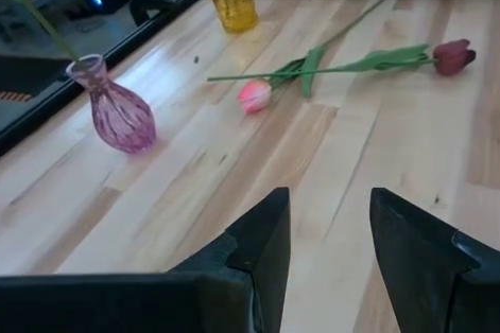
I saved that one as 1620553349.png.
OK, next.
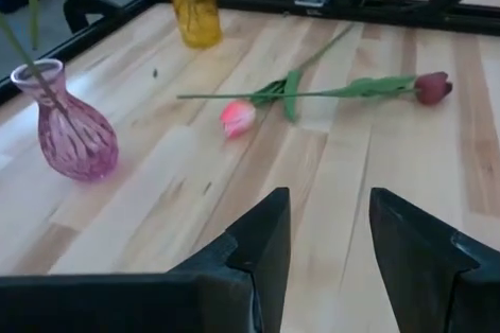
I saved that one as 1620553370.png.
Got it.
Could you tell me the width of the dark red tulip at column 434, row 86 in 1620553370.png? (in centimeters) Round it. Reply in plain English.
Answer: 4 cm
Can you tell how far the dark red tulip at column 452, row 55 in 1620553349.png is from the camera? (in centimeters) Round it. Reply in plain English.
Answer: It's 38 cm away.
